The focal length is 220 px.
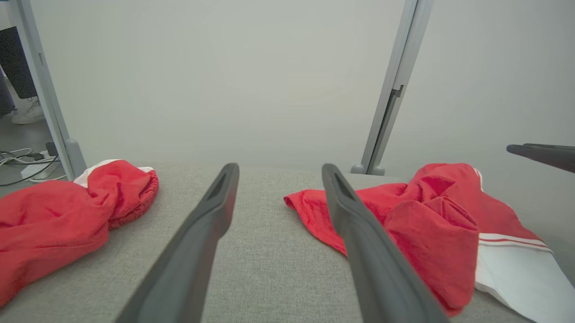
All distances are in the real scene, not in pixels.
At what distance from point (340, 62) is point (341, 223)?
588 millimetres

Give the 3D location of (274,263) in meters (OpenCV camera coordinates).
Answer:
(-0.012, 0.111, 0.225)

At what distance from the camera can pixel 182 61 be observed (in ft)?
1.947

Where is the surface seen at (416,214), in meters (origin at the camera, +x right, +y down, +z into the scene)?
(0.119, 0.054, 0.198)

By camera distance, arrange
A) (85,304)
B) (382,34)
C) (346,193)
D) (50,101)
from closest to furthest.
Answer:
1. (346,193)
2. (85,304)
3. (382,34)
4. (50,101)

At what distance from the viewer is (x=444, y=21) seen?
1.740 ft

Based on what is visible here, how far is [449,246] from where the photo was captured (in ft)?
0.585

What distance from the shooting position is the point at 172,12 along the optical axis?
54.1cm

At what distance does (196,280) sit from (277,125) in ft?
2.043

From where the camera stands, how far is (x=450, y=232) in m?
0.178

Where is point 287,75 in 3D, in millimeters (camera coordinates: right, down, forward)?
(3, -222, 603)

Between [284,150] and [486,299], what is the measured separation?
56.7 cm

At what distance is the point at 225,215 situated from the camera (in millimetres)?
80

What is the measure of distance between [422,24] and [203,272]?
70.2 cm

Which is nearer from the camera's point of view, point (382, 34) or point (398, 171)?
point (382, 34)

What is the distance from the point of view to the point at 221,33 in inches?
22.10

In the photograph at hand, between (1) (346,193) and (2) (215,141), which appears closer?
(1) (346,193)

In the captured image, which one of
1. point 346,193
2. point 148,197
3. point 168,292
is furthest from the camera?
point 148,197

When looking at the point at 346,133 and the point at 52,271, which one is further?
the point at 346,133

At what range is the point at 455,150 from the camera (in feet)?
2.251

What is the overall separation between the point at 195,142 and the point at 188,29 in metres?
0.321

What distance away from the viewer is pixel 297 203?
28.3 centimetres

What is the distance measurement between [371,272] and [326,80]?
1.979 feet
